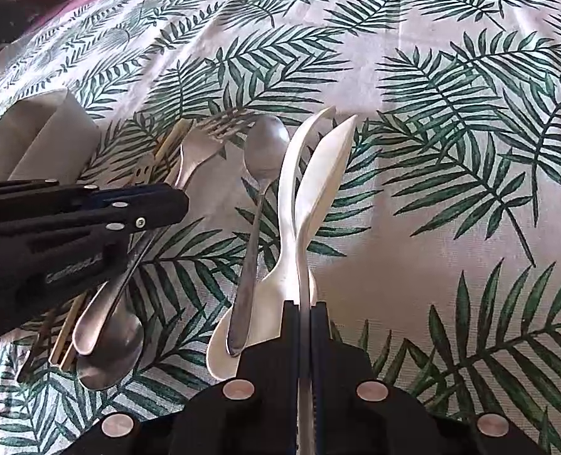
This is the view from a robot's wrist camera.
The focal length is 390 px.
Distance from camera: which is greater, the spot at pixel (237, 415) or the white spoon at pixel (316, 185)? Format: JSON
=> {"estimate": "white spoon at pixel (316, 185)"}
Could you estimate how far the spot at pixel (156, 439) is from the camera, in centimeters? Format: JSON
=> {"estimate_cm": 7.2}
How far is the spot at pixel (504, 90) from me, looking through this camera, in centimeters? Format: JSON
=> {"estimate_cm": 21.2}
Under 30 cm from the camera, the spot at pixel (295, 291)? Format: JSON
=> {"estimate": true}
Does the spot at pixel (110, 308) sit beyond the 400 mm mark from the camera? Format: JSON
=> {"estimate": false}
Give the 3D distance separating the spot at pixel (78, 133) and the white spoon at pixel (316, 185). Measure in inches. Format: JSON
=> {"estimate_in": 9.2}
